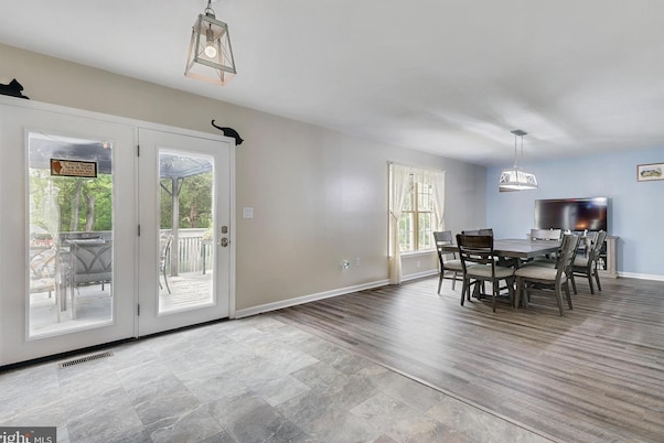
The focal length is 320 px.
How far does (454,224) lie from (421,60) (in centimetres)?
519

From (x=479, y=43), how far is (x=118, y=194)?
329 cm

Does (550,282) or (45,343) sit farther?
(550,282)

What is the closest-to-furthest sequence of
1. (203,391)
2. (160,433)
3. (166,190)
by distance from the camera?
(160,433), (203,391), (166,190)

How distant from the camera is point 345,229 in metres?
5.00

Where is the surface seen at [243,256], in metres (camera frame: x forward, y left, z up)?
(3.82, 1.04, -0.40)

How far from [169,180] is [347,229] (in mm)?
2635

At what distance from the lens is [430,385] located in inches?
90.1

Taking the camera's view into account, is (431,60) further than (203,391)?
Yes

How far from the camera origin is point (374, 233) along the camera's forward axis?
5454mm

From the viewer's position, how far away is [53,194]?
8.85 feet

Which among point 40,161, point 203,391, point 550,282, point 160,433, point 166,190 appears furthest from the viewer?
point 550,282

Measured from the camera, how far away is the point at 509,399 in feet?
6.90

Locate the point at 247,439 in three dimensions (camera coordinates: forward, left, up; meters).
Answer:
(1.76, 0.45, -1.16)

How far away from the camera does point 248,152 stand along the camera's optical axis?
3858 millimetres

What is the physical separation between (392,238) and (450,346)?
2.86 meters

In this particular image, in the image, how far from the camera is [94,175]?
2864 mm

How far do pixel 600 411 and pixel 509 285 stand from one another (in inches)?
100

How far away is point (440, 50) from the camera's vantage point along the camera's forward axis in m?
2.53

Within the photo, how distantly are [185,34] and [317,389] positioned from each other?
8.82 ft

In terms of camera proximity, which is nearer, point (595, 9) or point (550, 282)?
point (595, 9)

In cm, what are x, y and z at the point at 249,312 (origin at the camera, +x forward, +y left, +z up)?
(387, 97, -108)

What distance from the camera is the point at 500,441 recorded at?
1.71m
